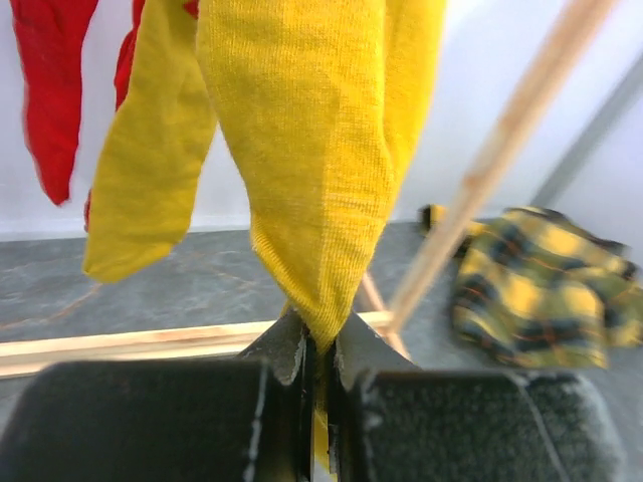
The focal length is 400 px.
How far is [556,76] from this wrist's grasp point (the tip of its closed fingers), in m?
0.234

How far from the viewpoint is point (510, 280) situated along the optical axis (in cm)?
55.1

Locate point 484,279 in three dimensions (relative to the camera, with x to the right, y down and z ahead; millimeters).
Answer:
(216, 51, 538)

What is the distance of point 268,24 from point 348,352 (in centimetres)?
6.5

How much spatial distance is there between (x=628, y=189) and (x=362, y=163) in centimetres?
80.4

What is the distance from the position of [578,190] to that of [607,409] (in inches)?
17.24

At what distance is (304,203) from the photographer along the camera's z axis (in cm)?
7.9

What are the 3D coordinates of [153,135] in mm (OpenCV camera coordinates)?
(-85, -52, 190)

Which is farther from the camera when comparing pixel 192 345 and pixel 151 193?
pixel 192 345

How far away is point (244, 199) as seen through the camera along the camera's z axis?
548 mm

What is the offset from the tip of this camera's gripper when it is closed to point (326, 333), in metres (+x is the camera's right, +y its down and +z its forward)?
(0.001, 0.003, -0.058)

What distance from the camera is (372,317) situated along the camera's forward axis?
43.6 centimetres

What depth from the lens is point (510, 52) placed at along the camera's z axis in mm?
552

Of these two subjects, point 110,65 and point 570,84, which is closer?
point 110,65

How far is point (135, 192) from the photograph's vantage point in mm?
210

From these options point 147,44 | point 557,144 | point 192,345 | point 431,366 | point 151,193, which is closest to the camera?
point 147,44

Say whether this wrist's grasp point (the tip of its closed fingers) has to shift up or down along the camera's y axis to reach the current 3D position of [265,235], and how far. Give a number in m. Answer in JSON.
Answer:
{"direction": "up", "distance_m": 0.020}

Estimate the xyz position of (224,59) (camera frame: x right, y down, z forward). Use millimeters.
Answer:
(-19, -33, 71)

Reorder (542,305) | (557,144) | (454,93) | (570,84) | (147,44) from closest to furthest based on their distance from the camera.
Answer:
(147,44) < (542,305) < (454,93) < (570,84) < (557,144)

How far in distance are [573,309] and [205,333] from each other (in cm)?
44.3

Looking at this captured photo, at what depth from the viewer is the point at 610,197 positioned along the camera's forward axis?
71.0 centimetres

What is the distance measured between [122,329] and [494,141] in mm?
384

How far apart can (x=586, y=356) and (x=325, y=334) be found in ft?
1.549

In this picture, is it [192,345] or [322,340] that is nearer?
[322,340]

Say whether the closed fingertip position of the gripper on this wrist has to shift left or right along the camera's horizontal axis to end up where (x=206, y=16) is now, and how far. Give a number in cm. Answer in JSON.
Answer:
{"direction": "left", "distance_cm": 2.0}

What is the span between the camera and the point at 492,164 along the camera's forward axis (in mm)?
310

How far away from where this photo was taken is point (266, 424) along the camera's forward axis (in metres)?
0.038
